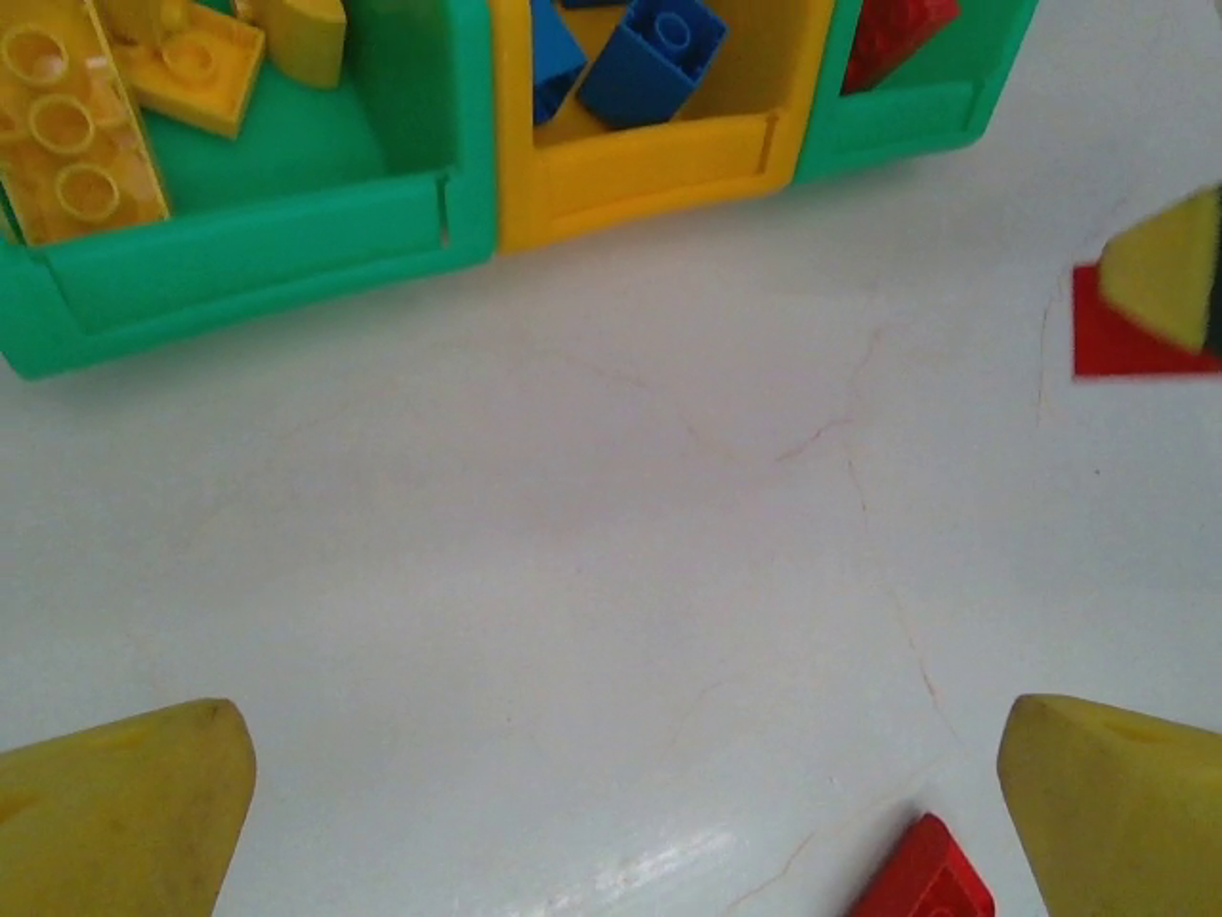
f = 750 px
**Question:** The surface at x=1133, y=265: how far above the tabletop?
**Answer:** 0.128 m

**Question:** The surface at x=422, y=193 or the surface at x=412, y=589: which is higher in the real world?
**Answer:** the surface at x=422, y=193

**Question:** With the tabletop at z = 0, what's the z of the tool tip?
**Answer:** 0.137 m

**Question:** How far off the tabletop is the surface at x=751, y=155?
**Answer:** 0.040 m

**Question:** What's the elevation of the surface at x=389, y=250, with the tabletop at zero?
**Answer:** 0.036 m

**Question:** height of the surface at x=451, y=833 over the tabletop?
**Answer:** 0.000 m

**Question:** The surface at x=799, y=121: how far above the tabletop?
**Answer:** 0.048 m

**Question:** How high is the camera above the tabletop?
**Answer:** 0.226 m

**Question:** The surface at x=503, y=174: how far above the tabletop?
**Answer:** 0.049 m

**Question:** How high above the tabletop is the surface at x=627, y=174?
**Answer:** 0.041 m

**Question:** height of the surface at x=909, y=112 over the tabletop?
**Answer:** 0.042 m

